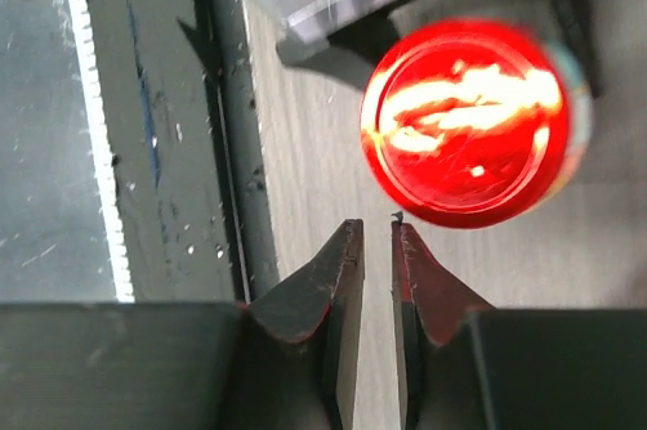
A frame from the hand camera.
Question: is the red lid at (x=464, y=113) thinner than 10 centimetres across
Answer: yes

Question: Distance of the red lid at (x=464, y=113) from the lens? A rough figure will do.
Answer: 14 centimetres

